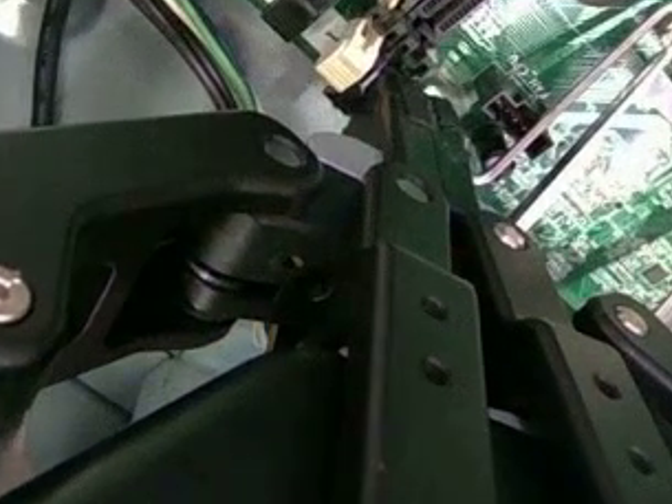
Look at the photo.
> How far would I have to move to get from the surface at (164, 502) to the surface at (468, 119) in a straight line?
[A] 5 inches
[B] 1 inch
[C] 2 inches
A
> Check whether the distance from the camera to the surface at (164, 502) is below 2 inches.
[A] Yes
[B] No
B
> Estimate the real-world distance between the surface at (287, 227) and the surface at (29, 368).
[A] 2 inches
[B] 3 inches
A
> Estimate how far from the lens the surface at (219, 269) is.
[A] 4 inches
[B] 18 inches
[C] 9 inches
A
> Who's farther from the camera here, the surface at (115, 196) or the surface at (468, 119)?
[A] the surface at (115, 196)
[B] the surface at (468, 119)
B
> What is the depth value of the surface at (29, 368)?
[A] 2 inches
[B] 3 inches
B
